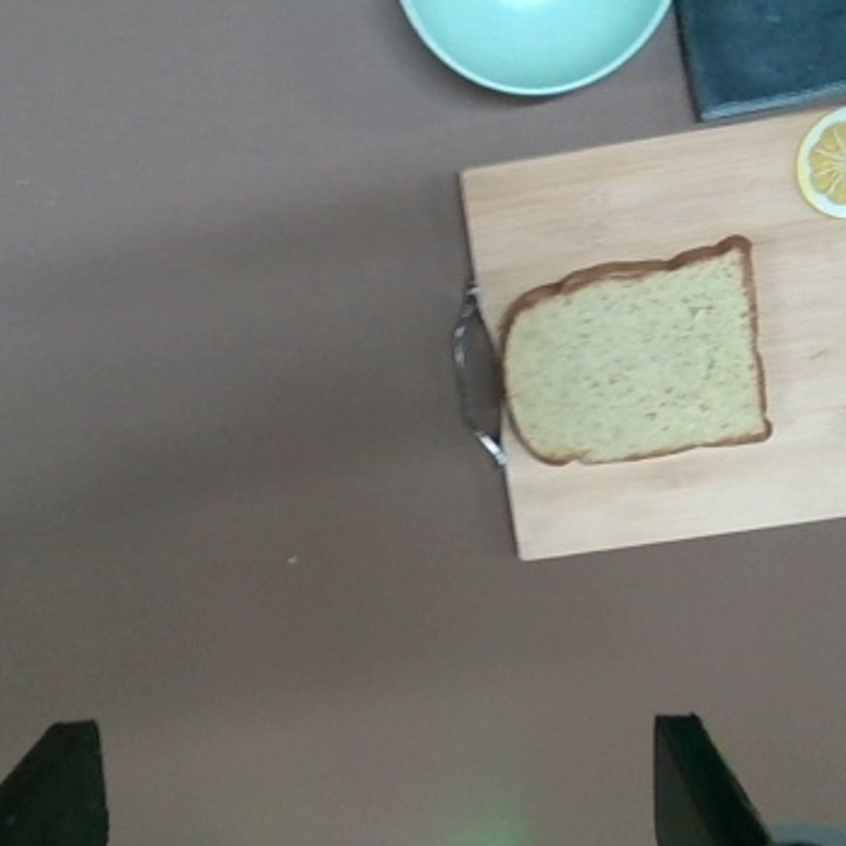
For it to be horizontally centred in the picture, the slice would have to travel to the left.
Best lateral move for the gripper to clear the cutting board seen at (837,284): left.
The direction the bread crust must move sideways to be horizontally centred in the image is left.
